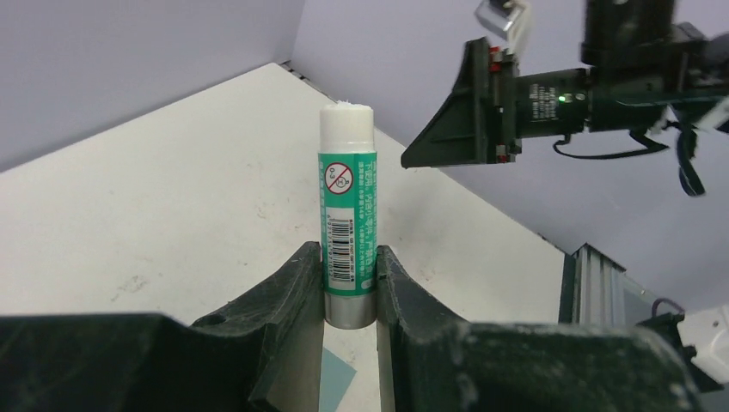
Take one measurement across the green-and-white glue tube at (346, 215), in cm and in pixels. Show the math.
Actual span ~ 1.8 cm
Edges: (321, 216), (376, 215)
Span in the image = sqrt((376 - 321)**2 + (216 - 215)**2) = 55 px
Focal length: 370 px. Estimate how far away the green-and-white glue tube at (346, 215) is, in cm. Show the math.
Depth = focal length * actual span / span in the image = 370 * 1.8 / 55 = 12.1 cm
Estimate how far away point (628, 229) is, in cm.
69.9
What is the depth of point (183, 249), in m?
0.44
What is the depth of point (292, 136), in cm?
64.4
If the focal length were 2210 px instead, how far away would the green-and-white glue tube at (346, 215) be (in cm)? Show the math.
Depth = focal length * actual span / span in the image = 2210 * 1.8 / 55 = 72.3 cm
